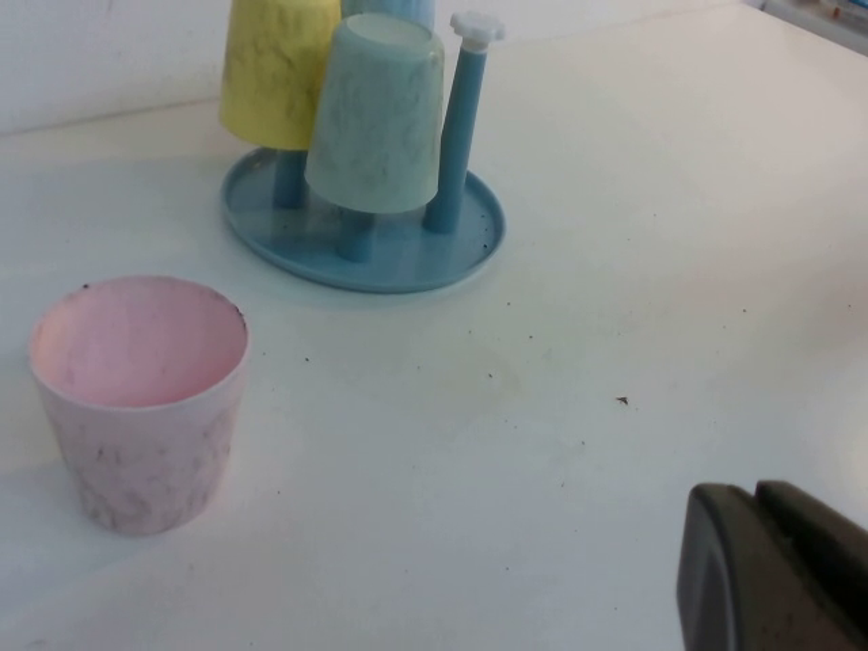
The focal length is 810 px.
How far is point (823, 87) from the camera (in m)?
0.820
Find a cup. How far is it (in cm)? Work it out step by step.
Pixel: (140, 356)
Edges: (118, 278), (191, 518)
Apparent size = sqrt((191 - 118)^2 + (518 - 278)^2) = 251 px
Real size: about 10.0 cm
Distance = focal length * real size / apparent size = 810 * 10.0 / 251 = 32.3 cm
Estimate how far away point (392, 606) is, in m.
0.321
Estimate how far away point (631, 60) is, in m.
0.794
